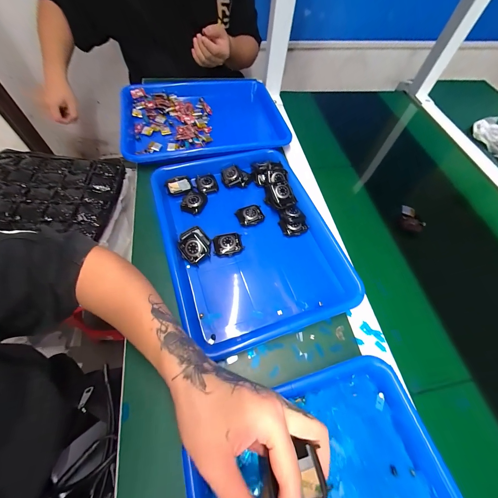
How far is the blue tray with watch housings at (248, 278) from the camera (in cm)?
38.3
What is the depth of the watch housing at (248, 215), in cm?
41.4
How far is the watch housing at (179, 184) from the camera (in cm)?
43.8
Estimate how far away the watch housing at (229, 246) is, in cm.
37.6
